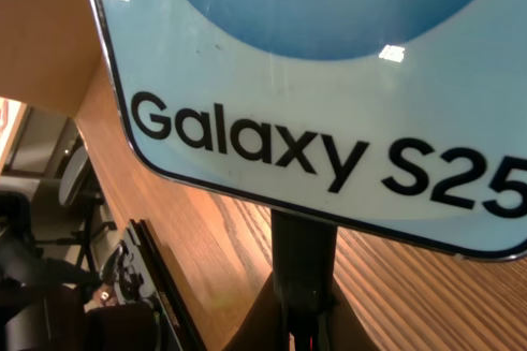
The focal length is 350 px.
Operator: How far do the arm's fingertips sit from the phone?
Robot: 67mm.
